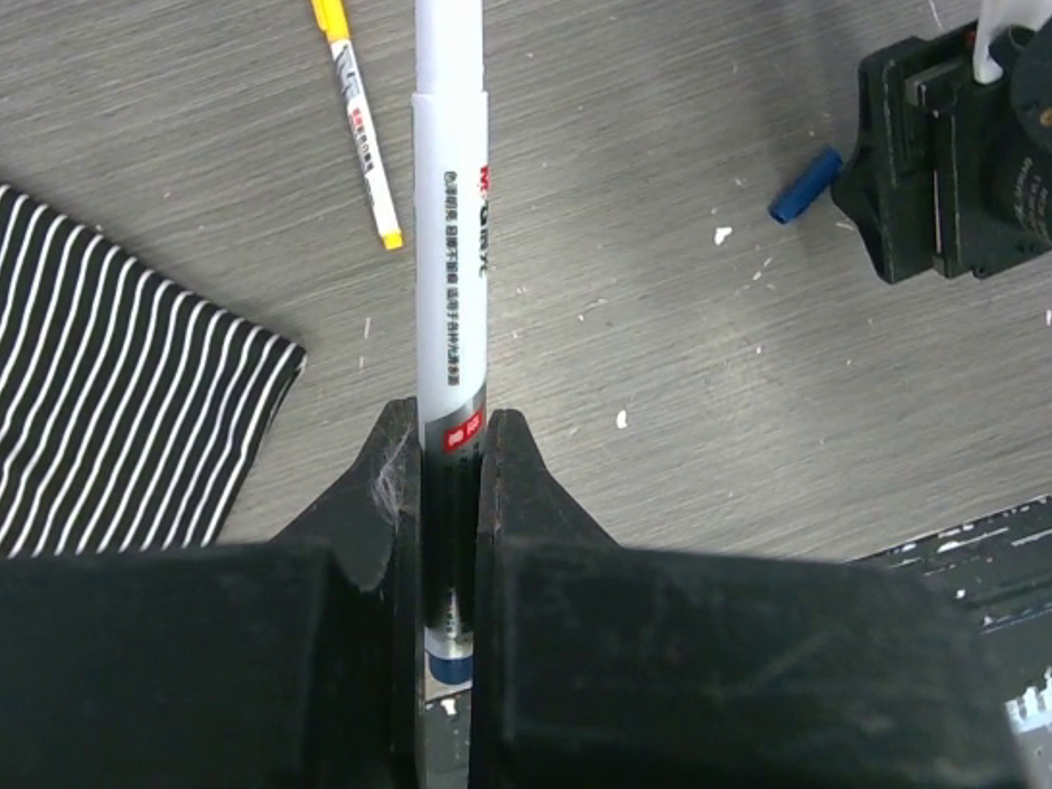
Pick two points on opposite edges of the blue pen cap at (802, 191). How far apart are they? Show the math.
True size ~ 4.4 cm
Edge pixels: (775, 219), (838, 157)
Size in pixels = sqrt((838 - 775)**2 + (219 - 157)**2) = 88 px
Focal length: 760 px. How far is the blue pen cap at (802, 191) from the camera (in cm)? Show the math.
Distance = focal length * true size / size in pixels = 760 * 4.4 / 88 = 38.0 cm
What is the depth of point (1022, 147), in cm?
25.1
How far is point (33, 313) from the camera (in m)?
0.357
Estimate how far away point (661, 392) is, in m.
0.389
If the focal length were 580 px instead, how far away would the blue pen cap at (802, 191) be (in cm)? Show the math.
Distance = focal length * true size / size in pixels = 580 * 4.4 / 88 = 29.0 cm
